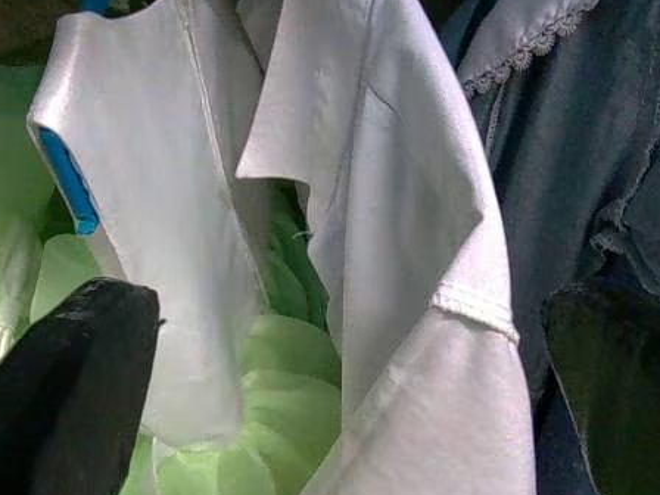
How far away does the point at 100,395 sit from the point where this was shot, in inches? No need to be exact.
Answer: 3 inches
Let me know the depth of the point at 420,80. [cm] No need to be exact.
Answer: 25 centimeters
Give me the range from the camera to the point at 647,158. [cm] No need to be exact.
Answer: 26 centimeters
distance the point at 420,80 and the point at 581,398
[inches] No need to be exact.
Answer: 7 inches
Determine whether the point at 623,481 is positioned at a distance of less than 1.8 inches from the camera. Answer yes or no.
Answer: no
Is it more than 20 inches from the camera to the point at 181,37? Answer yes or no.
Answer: no
